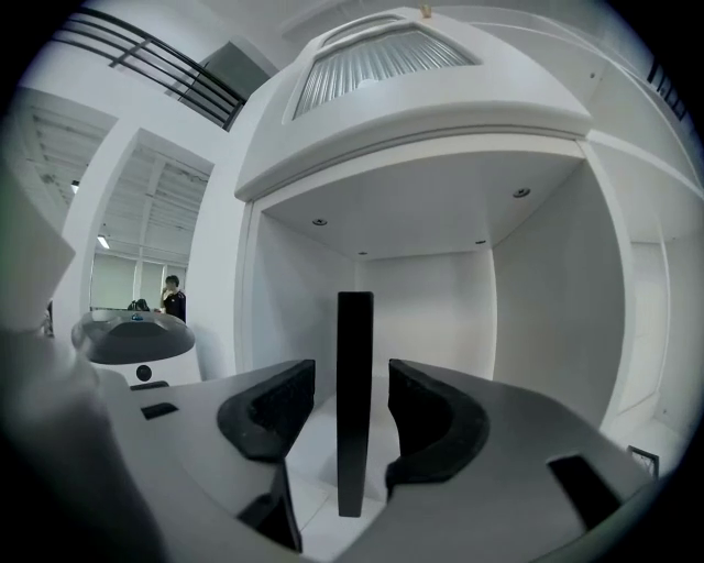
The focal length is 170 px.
What distance is the spot at pixel (x=312, y=344) from the camera at? Answer in mm. 195 mm
Give the pixel coordinates of any white shelf niche. (x=440, y=276)
The spot at pixel (x=502, y=277) is how far from the camera? Answer in mm. 203 mm
